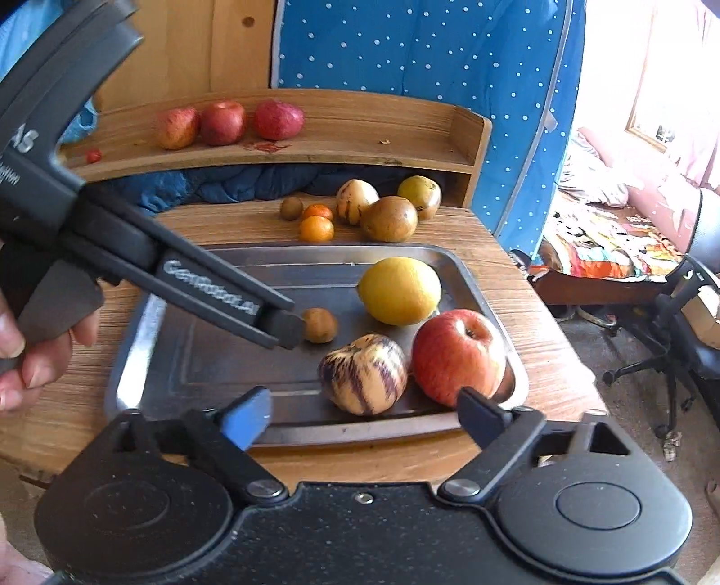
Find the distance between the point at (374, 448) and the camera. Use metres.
Somewhere near 0.196 metres.
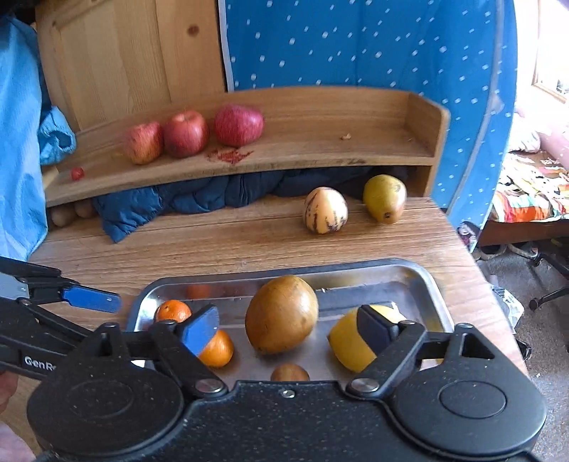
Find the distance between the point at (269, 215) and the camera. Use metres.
Somewhere near 0.346 metres.
